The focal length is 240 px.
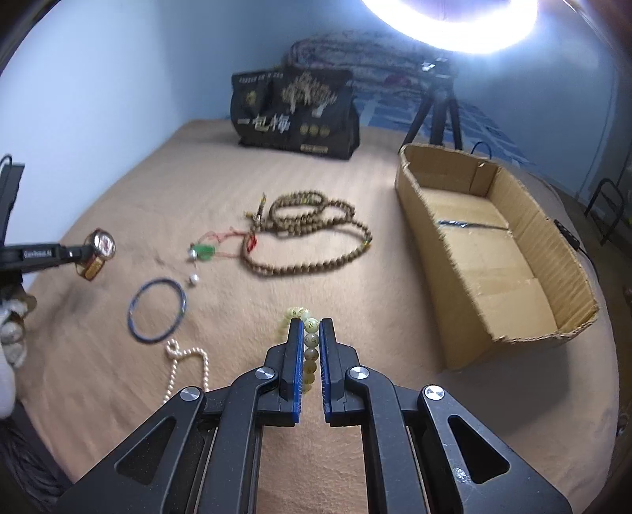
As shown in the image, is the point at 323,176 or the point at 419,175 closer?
the point at 419,175

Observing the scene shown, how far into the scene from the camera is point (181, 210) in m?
0.296

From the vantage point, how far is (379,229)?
254mm

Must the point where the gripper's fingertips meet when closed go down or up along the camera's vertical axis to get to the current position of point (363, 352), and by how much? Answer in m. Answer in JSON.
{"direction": "down", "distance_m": 0.030}

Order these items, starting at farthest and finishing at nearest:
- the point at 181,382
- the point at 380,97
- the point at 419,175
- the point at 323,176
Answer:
the point at 380,97
the point at 323,176
the point at 419,175
the point at 181,382

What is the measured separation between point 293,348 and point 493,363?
175mm

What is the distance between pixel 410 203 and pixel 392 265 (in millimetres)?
69

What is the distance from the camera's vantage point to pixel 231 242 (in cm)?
25.0

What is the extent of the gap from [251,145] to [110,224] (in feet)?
0.975

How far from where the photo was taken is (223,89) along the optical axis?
61.4 centimetres

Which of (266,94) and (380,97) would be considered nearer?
(266,94)

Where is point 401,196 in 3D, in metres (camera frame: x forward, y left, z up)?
(0.268, -0.107, 0.079)

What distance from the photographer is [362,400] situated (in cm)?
6.7

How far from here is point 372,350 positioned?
17.0cm

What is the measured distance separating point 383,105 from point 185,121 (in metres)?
0.633

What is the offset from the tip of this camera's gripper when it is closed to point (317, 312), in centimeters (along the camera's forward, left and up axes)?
(6.4, -0.4, -0.4)

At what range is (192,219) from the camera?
28.1 centimetres

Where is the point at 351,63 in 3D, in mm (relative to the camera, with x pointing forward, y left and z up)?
(780, -175, 861)

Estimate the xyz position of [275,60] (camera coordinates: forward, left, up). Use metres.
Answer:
(0.791, 0.158, 0.895)

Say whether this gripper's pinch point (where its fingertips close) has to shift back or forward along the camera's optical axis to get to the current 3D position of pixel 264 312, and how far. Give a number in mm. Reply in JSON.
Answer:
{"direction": "forward", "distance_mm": 65}

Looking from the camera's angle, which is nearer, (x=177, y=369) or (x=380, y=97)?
(x=177, y=369)

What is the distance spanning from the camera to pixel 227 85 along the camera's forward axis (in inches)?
24.56

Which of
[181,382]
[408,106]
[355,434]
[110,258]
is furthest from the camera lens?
[408,106]

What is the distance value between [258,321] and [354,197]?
191 millimetres

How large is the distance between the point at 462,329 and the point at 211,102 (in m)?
0.827

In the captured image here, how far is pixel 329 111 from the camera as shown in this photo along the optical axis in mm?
321

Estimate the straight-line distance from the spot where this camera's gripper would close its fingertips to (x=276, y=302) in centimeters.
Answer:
7.8
